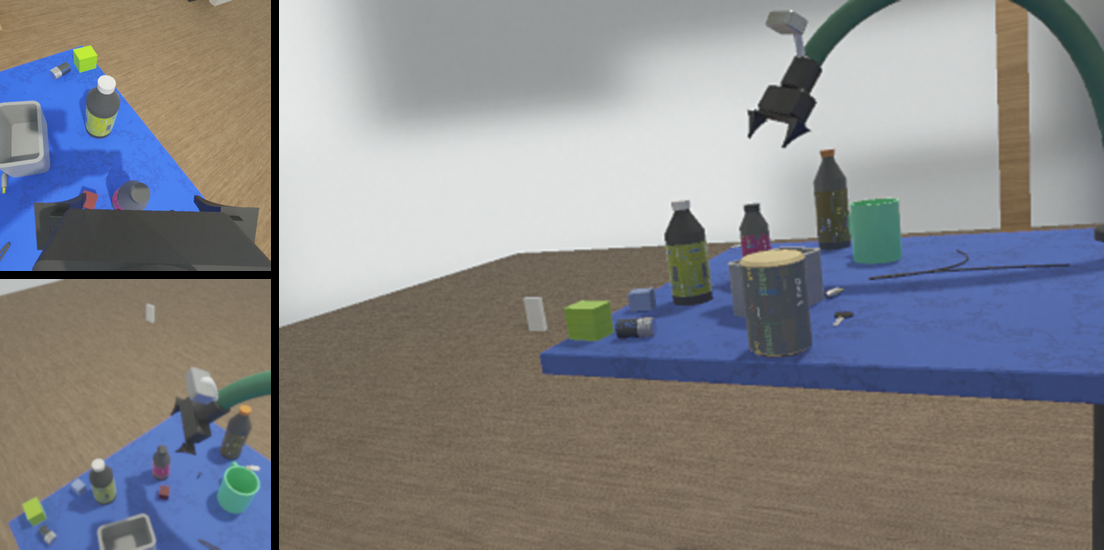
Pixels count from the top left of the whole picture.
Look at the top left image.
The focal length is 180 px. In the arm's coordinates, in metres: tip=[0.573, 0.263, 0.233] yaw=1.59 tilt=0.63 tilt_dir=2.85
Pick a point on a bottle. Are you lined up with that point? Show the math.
Bottle: pixel (131, 196)
Spot straight below the gripper: (107, 210)
Error right in the image: about 0.018 m
Error up in the image: about 0.014 m
Image right, in the arm's axes = (cos(yaw), sin(yaw)) = (cos(1.59), sin(1.59)) = (-0.019, 1.000)
Image up, in the arm's axes = (-sin(yaw), cos(yaw)) = (-1.000, -0.019)
Move = error right * image right + error up * image up = 0.018 * (-0.019, 1.000) + 0.014 * (-1.000, -0.019) = (-0.014, 0.018) m
Target = tip + move = (0.573, 0.263) + (-0.014, 0.018) = (0.559, 0.281) m
Distance to move = sqrt((-0.014)^2 + 0.018^2) = 0.023 m
Lined up (within 0.02 m)? 0.023 >= 0.02, so no
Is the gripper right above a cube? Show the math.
Cube: pixel (90, 200)
Spot straight below the gripper: (107, 210)
Error right in the image: about -0.038 m
Error up in the image: about 0.016 m
Image right, in the arm's axes = (cos(yaw), sin(yaw)) = (cos(1.59), sin(1.59)) = (-0.019, 1.000)
Image up, in the arm's axes = (-sin(yaw), cos(yaw)) = (-1.000, -0.019)
Move = error right * image right + error up * image up = -0.038 * (-0.019, 1.000) + 0.016 * (-1.000, -0.019) = (-0.015, -0.038) m
Target = tip + move = (0.573, 0.263) + (-0.015, -0.038) = (0.558, 0.225) m
Distance to move = sqrt((-0.015)^2 + (-0.038)^2) = 0.041 m
Lined up (within 0.02 m)? 0.041 >= 0.02, so no
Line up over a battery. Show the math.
Battery: pixel (60, 70)
Spot straight below the gripper: (107, 210)
Error right in the image: about -0.143 m
Error up in the image: about 0.327 m
Image right, in the arm's axes = (cos(yaw), sin(yaw)) = (cos(1.59), sin(1.59)) = (-0.019, 1.000)
Image up, in the arm's axes = (-sin(yaw), cos(yaw)) = (-1.000, -0.019)
Move = error right * image right + error up * image up = -0.143 * (-0.019, 1.000) + 0.327 * (-1.000, -0.019) = (-0.324, -0.149) m
Target = tip + move = (0.573, 0.263) + (-0.324, -0.149) = (0.249, 0.114) m
Distance to move = sqrt((-0.324)^2 + (-0.149)^2) = 0.357 m
Lined up before the move (within 0.02 m)? 0.357 >= 0.02, so no
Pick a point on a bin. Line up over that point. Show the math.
Bin: pixel (20, 139)
Spot straight below the gripper: (107, 210)
Error right in the image: about -0.197 m
Error up in the image: about 0.137 m
Image right, in the arm's axes = (cos(yaw), sin(yaw)) = (cos(1.59), sin(1.59)) = (-0.019, 1.000)
Image up, in the arm's axes = (-sin(yaw), cos(yaw)) = (-1.000, -0.019)
Move = error right * image right + error up * image up = -0.197 * (-0.019, 1.000) + 0.137 * (-1.000, -0.019) = (-0.133, -0.200) m
Target = tip + move = (0.573, 0.263) + (-0.133, -0.200) = (0.440, 0.063) m
Distance to move = sqrt((-0.133)^2 + (-0.200)^2) = 0.240 m
Lined up before the move (within 0.02 m)? 0.240 >= 0.02, so no
